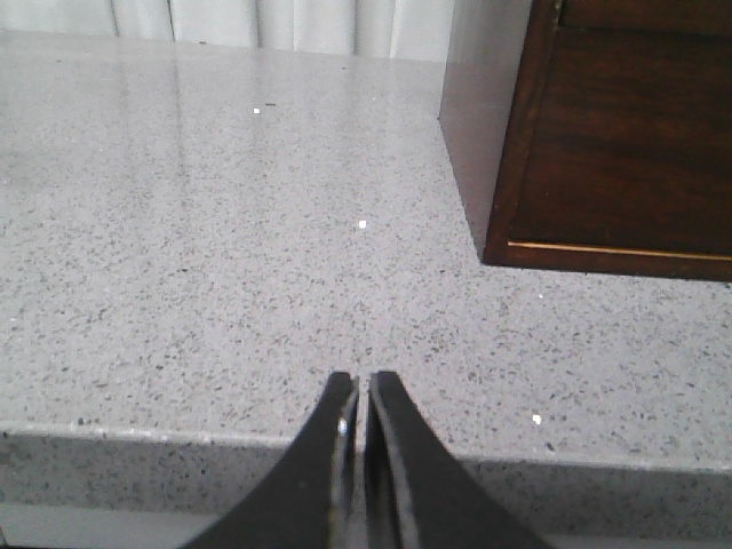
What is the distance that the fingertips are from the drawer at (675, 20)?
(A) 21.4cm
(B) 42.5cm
A
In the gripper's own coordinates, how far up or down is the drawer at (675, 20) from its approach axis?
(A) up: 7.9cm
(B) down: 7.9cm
A
